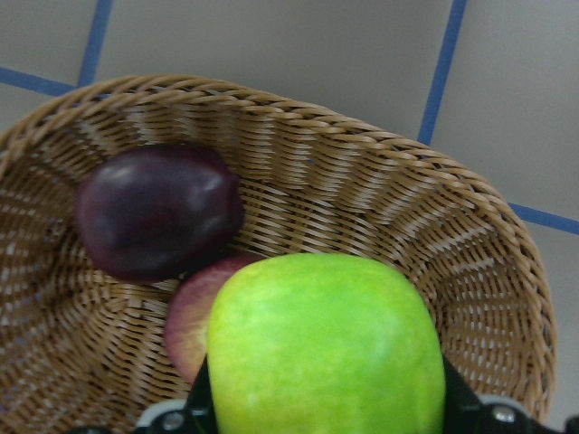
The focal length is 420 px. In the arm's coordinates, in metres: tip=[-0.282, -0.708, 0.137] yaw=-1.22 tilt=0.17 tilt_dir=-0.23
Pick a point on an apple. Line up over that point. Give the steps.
Apple: at (322, 339)
Where the gripper would land: (322, 368)
Error right in the image ≈ -0.007 m
Error up in the image ≈ 0.023 m
Image right, in the arm's axes = (cos(yaw), sin(yaw)) = (cos(-1.22), sin(-1.22)) = (0.344, -0.939)
Image up, in the arm's axes = (-sin(yaw), cos(yaw)) = (0.939, 0.344)
Move = error right × image right + error up × image up = -0.007 × (0.344, -0.939) + 0.023 × (0.939, 0.344) = (0.019, 0.014) m
New position = tip + move = (-0.282, -0.708) + (0.019, 0.014) = (-0.263, -0.694) m
Distance to move = √(0.019² + 0.014²) = 0.024 m
Already lined up (within 0.02 m)? 0.024 ≥ 0.02, so no
